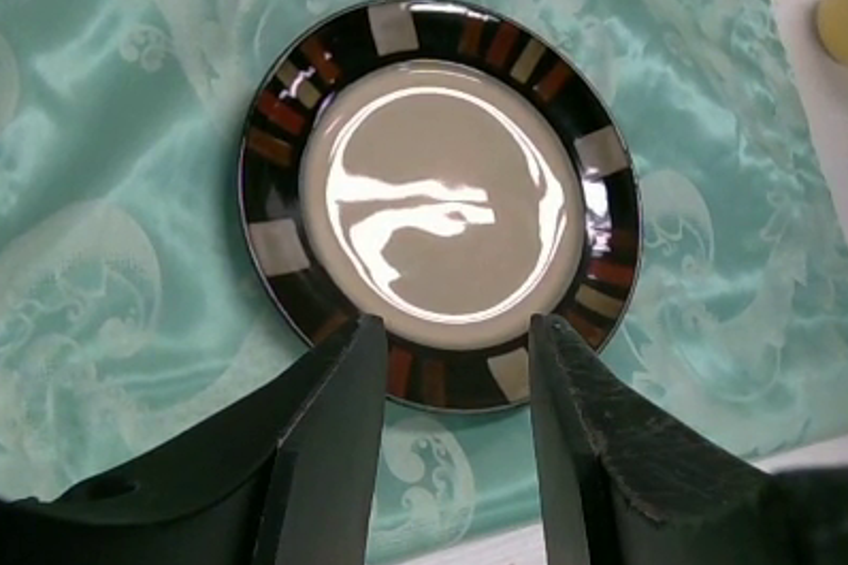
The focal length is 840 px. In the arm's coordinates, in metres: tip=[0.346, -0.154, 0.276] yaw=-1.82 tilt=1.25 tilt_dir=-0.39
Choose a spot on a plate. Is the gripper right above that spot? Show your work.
Plate: pixel (439, 182)
Going straight down, the gripper lands at: (244, 446)
Gap right in the picture ≈ 0.088 m
Gap up in the picture ≈ 0.138 m
Picture right, in the arm's axes = (cos(yaw), sin(yaw)) = (cos(-1.82), sin(-1.82)) = (-0.247, -0.969)
Picture up, in the arm's axes = (-sin(yaw), cos(yaw)) = (0.969, -0.247)
Move = gap right × picture right + gap up × picture up = 0.088 × (-0.247, -0.969) + 0.138 × (0.969, -0.247) = (0.112, -0.119) m
New position = tip + move = (0.346, -0.154) + (0.112, -0.119) = (0.458, -0.273) m
Distance to move = √(0.112² + (-0.119)²) = 0.163 m
Lined up (within 0.02 m)? 0.163 ≥ 0.02, so no
